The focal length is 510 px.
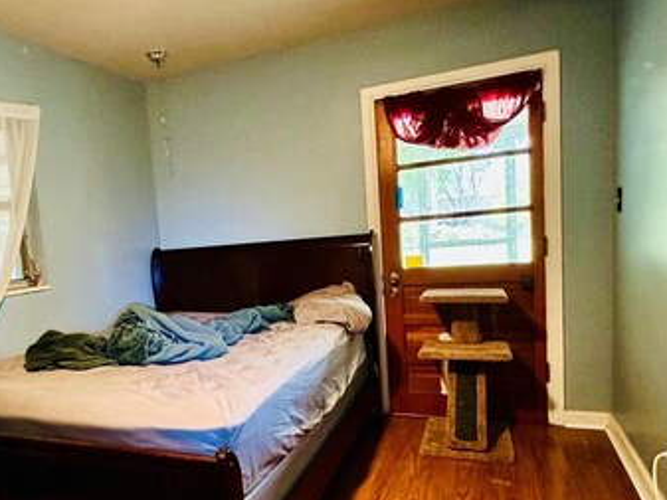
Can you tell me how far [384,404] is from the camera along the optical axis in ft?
11.3

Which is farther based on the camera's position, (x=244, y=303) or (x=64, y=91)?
(x=244, y=303)

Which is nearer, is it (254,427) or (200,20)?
(254,427)

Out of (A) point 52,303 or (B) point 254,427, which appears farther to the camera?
(A) point 52,303

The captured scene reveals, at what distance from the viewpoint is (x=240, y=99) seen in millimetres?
3603

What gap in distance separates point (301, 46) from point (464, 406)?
2.42m

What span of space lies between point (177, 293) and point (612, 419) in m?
2.75

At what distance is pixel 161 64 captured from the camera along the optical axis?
3.41 m

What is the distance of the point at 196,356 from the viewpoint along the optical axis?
2064 millimetres

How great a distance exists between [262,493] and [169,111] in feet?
10.0

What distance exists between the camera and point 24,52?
2.68 meters

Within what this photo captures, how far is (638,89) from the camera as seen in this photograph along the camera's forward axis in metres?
2.57

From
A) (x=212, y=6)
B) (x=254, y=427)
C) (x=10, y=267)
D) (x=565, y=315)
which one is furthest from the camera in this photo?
(x=565, y=315)

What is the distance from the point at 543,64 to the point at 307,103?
131 centimetres

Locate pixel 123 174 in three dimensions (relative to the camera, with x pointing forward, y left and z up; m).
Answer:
(3.43, 1.49, 0.53)

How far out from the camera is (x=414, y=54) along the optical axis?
338 centimetres

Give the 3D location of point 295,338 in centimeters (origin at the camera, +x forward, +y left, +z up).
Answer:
(237, 20, -42)

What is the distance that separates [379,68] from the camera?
342cm

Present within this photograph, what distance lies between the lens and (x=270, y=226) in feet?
11.8

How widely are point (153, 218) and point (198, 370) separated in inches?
86.3

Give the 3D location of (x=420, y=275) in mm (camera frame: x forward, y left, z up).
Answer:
(3418, -489, -179)

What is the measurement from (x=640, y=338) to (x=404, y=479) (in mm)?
1187

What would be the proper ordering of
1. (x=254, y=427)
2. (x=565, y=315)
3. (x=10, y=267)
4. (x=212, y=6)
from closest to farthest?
1. (x=254, y=427)
2. (x=10, y=267)
3. (x=212, y=6)
4. (x=565, y=315)
